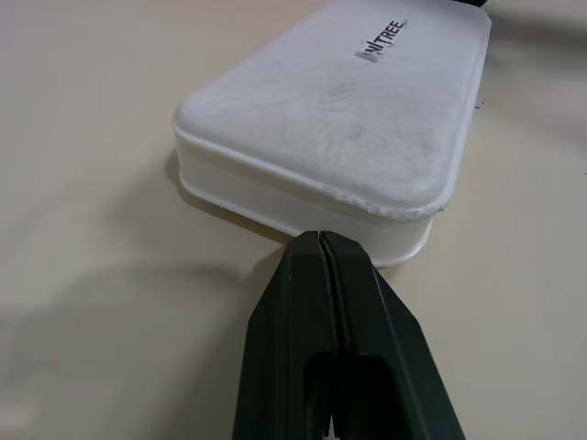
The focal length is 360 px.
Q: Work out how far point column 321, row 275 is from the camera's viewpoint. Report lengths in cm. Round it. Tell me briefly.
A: Estimated at 7 cm.
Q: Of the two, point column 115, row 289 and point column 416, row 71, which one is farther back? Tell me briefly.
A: It's point column 416, row 71.
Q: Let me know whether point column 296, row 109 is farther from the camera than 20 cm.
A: No.
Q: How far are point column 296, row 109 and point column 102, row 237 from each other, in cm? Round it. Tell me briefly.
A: It comes to 7 cm.
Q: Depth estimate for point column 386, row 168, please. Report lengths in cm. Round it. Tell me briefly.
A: I'd estimate 9 cm.
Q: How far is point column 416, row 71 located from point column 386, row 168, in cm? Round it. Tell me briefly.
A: roughly 6 cm
